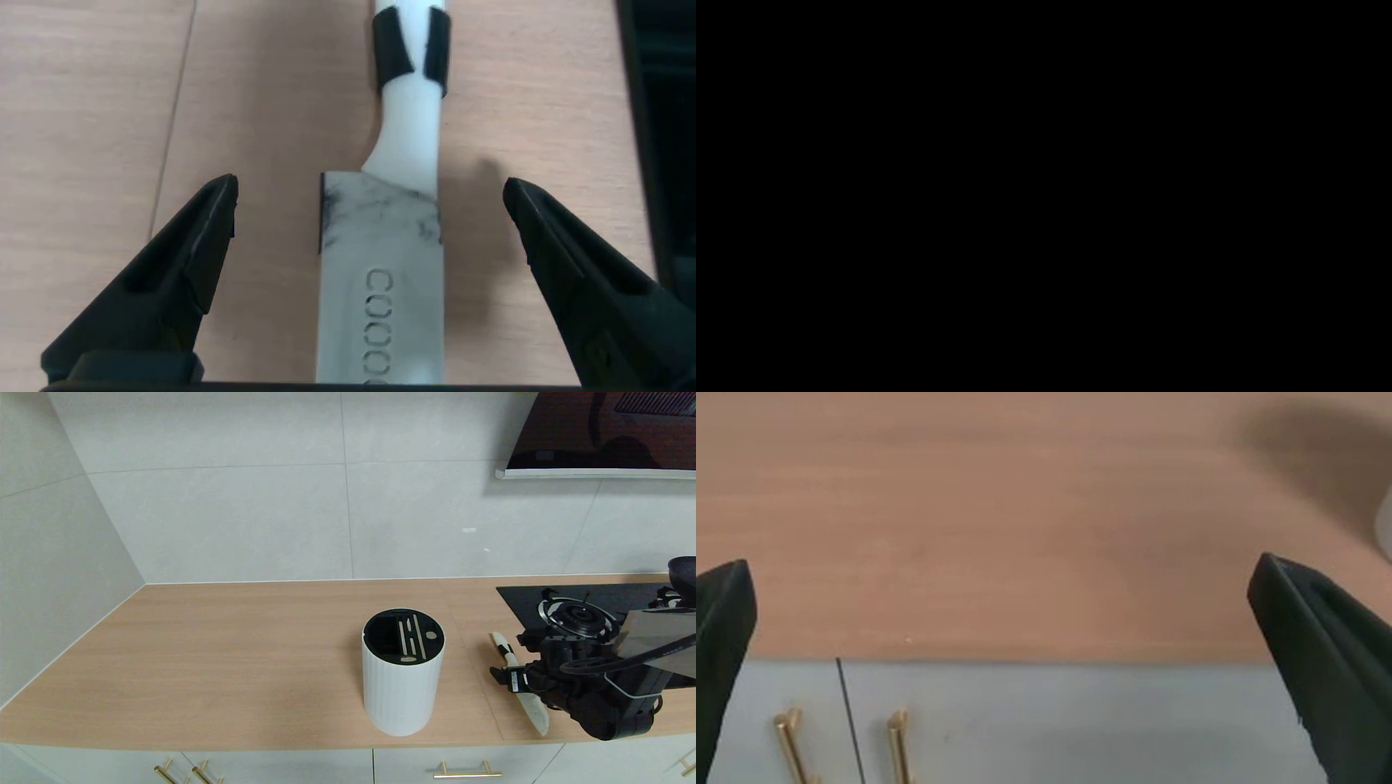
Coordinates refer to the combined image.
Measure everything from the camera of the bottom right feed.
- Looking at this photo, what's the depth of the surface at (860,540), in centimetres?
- About 48.5 cm.
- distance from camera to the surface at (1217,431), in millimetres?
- Around 651 mm.
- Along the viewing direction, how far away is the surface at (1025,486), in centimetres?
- Estimated at 55.4 cm.
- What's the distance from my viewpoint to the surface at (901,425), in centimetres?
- It's roughly 61.8 cm from the lens.
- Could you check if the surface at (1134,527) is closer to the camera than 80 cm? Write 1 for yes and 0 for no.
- 1
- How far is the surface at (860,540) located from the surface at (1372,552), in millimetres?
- 381 mm or so.
